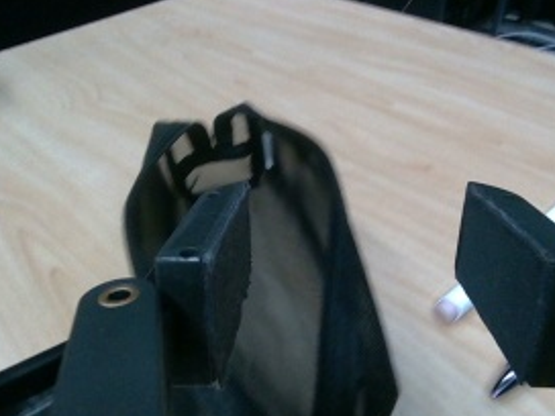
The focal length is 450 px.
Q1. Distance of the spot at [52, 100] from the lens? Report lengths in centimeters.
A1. 43 centimeters.

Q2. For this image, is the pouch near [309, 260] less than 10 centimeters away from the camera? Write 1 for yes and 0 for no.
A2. 0

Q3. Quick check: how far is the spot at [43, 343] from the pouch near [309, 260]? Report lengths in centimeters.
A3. 14 centimeters.

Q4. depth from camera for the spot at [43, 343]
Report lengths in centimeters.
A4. 23 centimeters.

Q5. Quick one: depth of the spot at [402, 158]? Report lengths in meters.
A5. 0.32 meters.

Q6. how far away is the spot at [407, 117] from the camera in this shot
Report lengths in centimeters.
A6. 36 centimeters.

